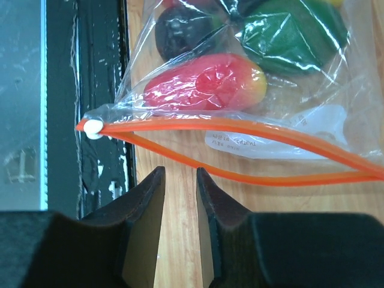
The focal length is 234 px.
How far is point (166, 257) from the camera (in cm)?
25.3
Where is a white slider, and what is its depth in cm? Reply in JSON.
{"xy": [93, 127], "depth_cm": 19.3}
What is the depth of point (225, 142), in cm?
24.8
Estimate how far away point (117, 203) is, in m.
0.088
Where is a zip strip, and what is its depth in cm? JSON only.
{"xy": [253, 180], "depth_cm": 23.4}
